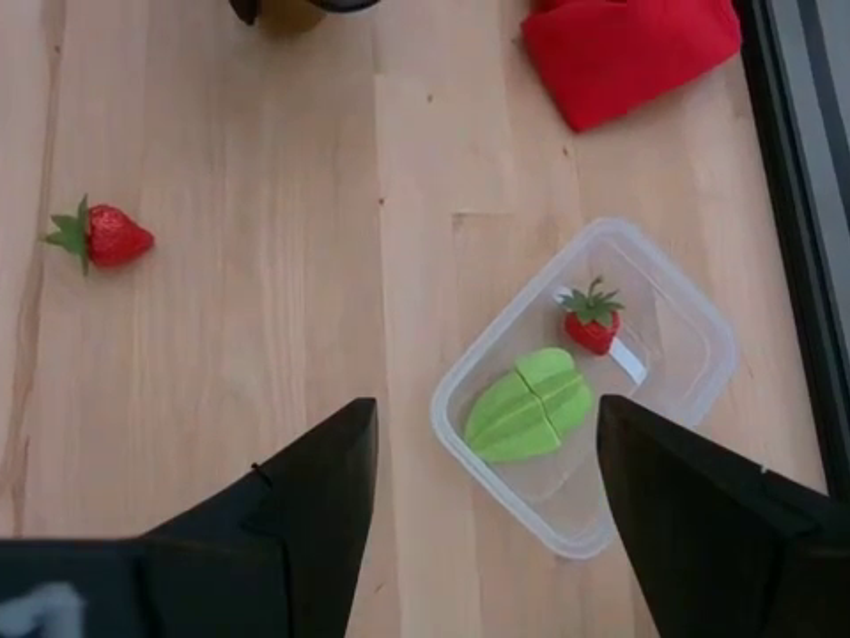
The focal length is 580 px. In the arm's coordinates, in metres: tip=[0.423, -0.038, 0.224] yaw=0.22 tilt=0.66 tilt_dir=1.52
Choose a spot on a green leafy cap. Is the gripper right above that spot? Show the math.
Green leafy cap: at (595, 303)
Spot straight below the gripper: (368, 461)
Gap right in the image ≈ 0.137 m
Gap up in the image ≈ 0.095 m
Image right, in the arm's axes = (cos(yaw), sin(yaw)) = (cos(0.22), sin(0.22)) = (0.976, 0.218)
Image up, in the arm's axes = (-sin(yaw), cos(yaw)) = (-0.218, 0.976)
Move = gap right × image right + gap up × image up = 0.137 × (0.976, 0.218) + 0.095 × (-0.218, 0.976) = (0.113, 0.123) m
Target = tip + move = (0.423, -0.038) + (0.113, 0.123) = (0.536, 0.085) m
Length of the move = √(0.113² + 0.123²) = 0.167 m
Lined up (within 0.02 m)? 0.167 ≥ 0.02, so no
